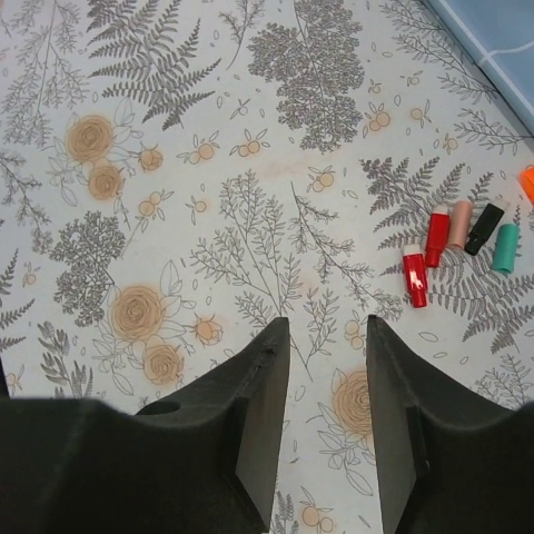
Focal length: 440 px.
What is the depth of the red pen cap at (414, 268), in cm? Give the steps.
Actual size ≈ 4.1 cm
Opposite edges: (411, 245), (420, 307)
Size in pixels = √((420 − 411)² + (307 − 245)²) = 63 px
Distance = focal length × actual size / size in pixels = 440 × 4.1 / 63 = 28.6 cm
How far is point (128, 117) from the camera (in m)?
0.339
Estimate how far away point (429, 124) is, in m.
0.307
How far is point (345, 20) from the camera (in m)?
0.331
